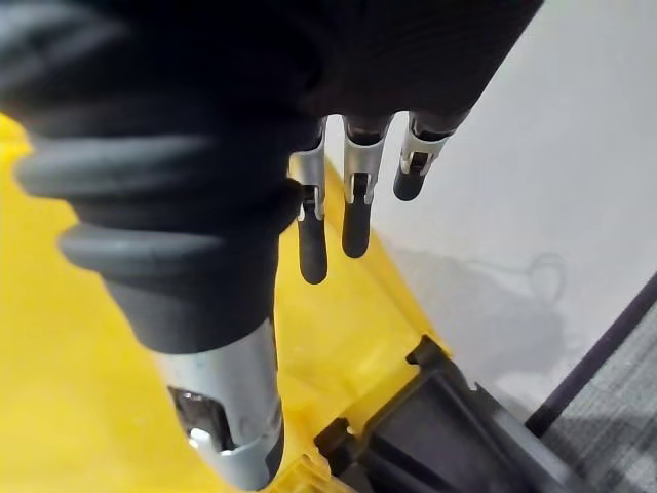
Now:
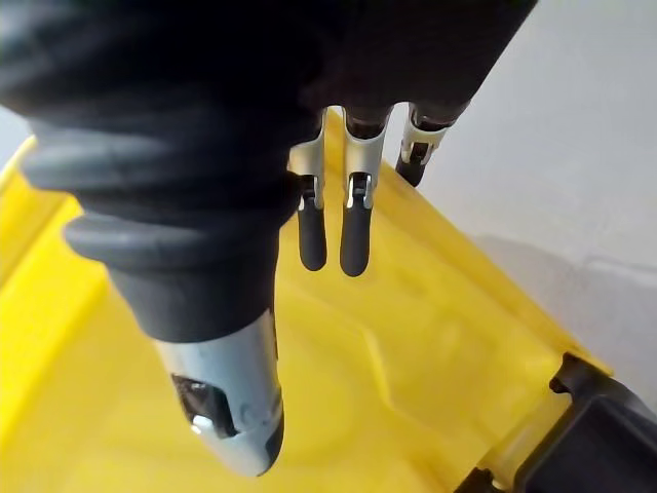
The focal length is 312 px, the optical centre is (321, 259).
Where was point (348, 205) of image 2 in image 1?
moved
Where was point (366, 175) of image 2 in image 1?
on the gripper
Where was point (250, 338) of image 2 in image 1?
on the gripper
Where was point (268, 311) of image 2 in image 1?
on the gripper
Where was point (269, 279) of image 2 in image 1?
on the gripper
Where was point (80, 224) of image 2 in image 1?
on the gripper
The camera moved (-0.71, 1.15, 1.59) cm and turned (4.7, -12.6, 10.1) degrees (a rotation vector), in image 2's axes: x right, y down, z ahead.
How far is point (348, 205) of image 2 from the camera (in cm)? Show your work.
In image 1: it moved, so can't triangulate
Estimated depth: about 12.8 cm
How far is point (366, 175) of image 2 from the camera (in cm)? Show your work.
In image 1: it moves with the camera, so can't triangulate
Estimated depth: about 12.2 cm
